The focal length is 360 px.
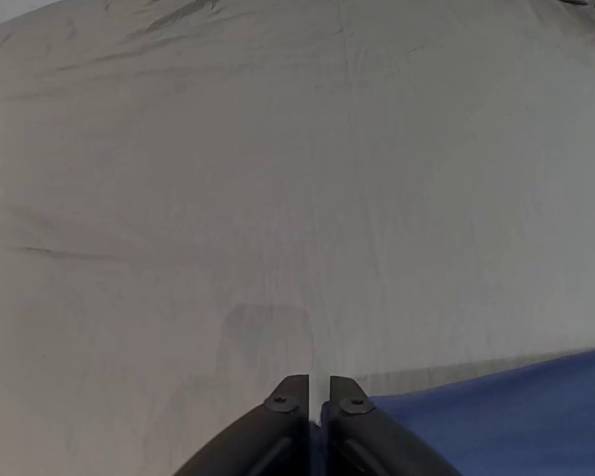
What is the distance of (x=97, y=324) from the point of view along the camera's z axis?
0.194 metres

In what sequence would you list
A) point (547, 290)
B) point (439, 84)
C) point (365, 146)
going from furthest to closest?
1. point (439, 84)
2. point (365, 146)
3. point (547, 290)

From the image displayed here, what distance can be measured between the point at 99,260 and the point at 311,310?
147mm

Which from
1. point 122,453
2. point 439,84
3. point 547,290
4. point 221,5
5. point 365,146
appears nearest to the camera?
point 122,453

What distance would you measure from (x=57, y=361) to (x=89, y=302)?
0.145 ft

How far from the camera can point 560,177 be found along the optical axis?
260mm

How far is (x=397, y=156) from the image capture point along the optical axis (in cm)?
27.4

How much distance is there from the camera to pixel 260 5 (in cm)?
50.7

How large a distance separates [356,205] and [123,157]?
202 mm

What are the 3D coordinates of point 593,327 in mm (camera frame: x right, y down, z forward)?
(195, 63, 177)

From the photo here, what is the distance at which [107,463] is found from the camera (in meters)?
0.147

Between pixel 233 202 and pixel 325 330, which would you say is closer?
pixel 325 330

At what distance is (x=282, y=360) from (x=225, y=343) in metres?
0.032

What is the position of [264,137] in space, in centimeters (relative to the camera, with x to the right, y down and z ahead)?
(-2.8, -8.5, 29.1)

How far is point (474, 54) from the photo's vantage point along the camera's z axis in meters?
0.401

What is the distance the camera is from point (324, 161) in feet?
0.890

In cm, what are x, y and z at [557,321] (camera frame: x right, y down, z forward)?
(16.4, 5.6, 18.3)

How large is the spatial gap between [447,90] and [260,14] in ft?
1.054

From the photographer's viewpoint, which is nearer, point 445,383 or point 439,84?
point 445,383

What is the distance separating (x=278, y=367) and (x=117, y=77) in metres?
0.389

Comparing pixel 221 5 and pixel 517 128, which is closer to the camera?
pixel 517 128

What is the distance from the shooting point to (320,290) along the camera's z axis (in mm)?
206

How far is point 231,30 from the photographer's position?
439mm
